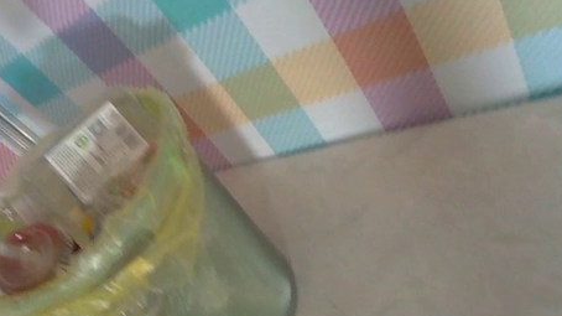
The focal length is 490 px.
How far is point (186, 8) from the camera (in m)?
0.609
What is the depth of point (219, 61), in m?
0.663
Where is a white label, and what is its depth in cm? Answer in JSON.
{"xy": [105, 144], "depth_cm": 48.8}
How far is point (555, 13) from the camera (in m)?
0.493
